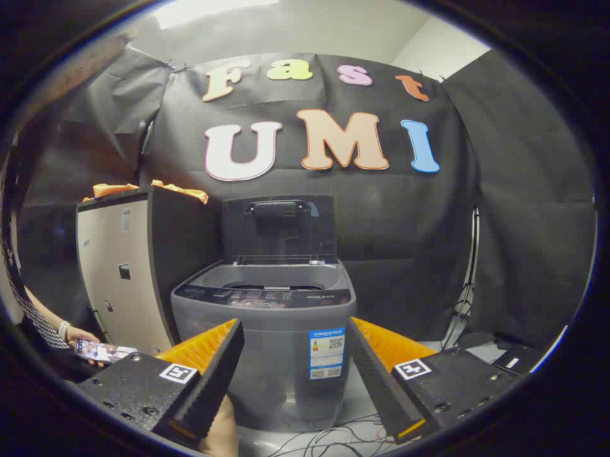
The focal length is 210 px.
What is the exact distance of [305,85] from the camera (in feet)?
2.583

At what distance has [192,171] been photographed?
2.538 ft

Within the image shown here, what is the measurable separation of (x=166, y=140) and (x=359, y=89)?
3.236ft

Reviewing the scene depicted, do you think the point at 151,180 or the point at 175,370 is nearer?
the point at 175,370

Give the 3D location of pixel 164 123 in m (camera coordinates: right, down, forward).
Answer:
(-0.720, -0.641, 0.762)

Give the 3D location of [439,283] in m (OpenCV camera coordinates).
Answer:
(0.620, 0.280, 0.783)

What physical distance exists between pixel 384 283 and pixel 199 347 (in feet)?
2.647

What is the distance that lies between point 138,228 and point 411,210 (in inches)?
35.34

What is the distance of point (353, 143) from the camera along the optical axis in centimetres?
77.7

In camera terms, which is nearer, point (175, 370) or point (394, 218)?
point (175, 370)

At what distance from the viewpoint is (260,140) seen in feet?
2.580

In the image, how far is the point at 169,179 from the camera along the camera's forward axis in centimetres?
76.6

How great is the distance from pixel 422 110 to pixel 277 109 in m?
0.728

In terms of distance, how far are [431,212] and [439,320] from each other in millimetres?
623

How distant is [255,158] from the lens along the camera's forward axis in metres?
0.785

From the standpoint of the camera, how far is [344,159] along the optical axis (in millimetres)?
777

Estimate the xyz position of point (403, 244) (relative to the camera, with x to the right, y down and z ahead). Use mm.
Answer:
(398, 69, 778)

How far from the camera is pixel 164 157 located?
2.507 feet

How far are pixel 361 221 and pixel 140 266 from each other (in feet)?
2.378

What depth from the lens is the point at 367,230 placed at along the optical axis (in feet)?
2.554

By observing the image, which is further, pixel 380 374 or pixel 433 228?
pixel 433 228
